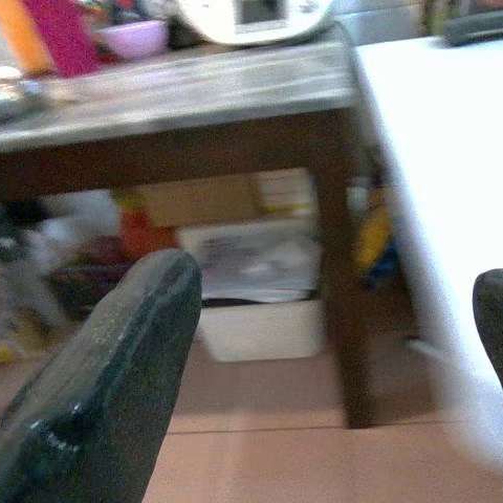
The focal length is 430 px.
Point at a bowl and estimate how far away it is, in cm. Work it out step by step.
Location: (135, 41)
Edge pixels: (108, 45), (168, 35)
Span in pixels = √((168 - 108)² + (45 - 35)²) = 61 px
True span ≈ 12.8 cm
Depth = focal length · true span / span in pixels = 430 · 12.8 / 61 = 90.2 cm
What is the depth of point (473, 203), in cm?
24.5
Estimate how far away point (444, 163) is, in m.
0.30
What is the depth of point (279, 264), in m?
0.98
